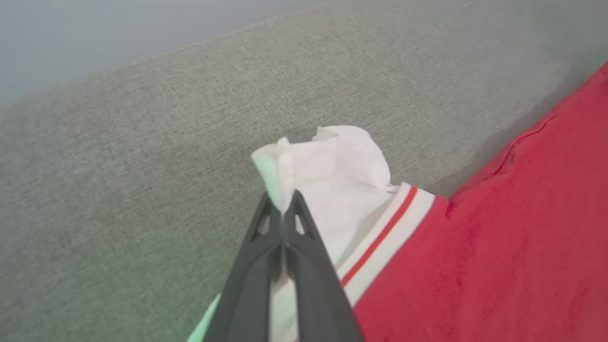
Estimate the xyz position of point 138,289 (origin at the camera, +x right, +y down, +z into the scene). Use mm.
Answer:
(-76, 54, 128)

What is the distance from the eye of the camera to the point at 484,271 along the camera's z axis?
178 millimetres

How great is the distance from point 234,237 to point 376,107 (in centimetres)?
13.0

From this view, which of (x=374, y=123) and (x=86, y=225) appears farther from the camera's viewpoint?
(x=374, y=123)

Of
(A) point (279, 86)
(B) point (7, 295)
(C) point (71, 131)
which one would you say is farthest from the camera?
(A) point (279, 86)

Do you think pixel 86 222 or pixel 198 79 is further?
pixel 198 79

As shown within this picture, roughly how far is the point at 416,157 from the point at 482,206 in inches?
2.07

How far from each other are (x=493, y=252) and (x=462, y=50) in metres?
0.173

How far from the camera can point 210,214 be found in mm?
146

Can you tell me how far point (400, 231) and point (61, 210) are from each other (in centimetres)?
17.7

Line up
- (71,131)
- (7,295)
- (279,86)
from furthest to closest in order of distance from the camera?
(279,86)
(71,131)
(7,295)

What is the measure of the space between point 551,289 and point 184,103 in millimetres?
258

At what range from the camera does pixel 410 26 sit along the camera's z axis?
0.800 ft

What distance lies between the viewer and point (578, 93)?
0.873ft

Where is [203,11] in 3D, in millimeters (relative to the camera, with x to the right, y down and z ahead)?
(-137, -218, 362)

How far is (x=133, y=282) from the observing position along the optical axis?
0.128m

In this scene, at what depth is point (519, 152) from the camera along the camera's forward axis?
219mm

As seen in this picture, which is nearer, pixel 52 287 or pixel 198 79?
pixel 52 287

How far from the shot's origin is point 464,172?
200 millimetres

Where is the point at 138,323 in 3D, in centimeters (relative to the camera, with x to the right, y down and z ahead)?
(-7.3, 6.7, 12.4)

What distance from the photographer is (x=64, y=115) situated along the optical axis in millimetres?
145

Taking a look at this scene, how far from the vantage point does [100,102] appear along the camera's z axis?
0.152m

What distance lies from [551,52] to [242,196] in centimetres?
35.5
